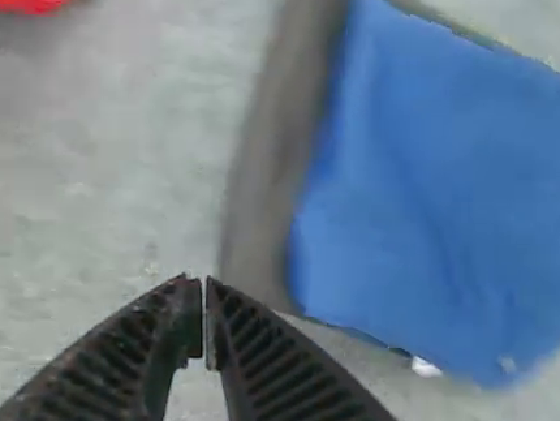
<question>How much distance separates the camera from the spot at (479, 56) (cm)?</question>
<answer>It's roughly 27.4 centimeters from the lens.</answer>
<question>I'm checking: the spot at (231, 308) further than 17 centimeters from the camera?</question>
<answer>no</answer>
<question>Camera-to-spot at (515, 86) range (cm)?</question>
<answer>28.1 centimeters from the camera.</answer>
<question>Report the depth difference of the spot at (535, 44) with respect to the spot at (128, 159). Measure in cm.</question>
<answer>About 5.0 centimeters.</answer>
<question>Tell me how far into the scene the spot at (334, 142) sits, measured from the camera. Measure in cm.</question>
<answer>The camera is 26.0 centimeters from the spot at (334, 142).</answer>
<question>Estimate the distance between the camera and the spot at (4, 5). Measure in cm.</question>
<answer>It's about 22.0 centimeters away.</answer>
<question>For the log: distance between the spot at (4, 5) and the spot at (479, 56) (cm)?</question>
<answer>Approximately 20.1 centimeters.</answer>
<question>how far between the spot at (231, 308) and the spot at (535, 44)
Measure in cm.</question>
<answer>Close to 25.5 centimeters.</answer>
